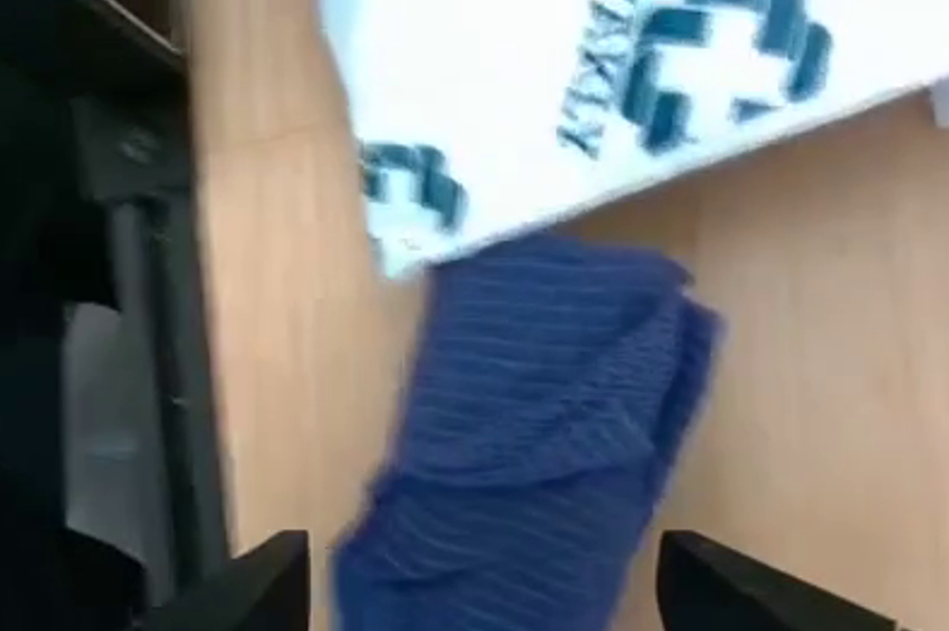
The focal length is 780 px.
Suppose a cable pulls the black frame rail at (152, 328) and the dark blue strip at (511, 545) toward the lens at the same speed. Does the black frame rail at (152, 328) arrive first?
no
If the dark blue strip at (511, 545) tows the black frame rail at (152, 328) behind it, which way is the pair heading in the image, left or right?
right
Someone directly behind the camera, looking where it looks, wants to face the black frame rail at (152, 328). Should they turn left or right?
left
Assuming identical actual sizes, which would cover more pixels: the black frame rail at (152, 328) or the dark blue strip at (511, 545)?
the dark blue strip
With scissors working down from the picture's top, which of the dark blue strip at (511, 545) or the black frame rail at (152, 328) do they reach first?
the black frame rail
